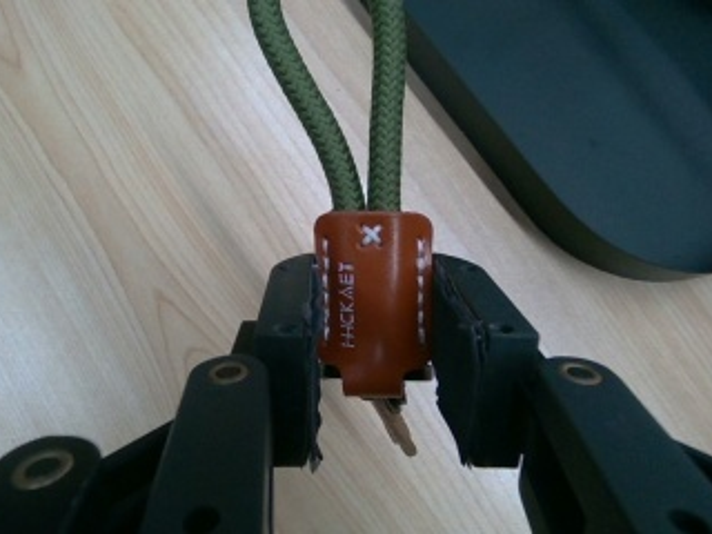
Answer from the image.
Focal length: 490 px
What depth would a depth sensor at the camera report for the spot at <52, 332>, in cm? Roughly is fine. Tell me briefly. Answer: The distance between the lens and the spot at <52, 332> is 21 cm.
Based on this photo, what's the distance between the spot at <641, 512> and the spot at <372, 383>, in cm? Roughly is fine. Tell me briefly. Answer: The spot at <641, 512> and the spot at <372, 383> sit about 5 cm from each other.
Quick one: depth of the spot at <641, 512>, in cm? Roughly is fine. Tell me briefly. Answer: The spot at <641, 512> lies at roughly 5 cm from the camera.
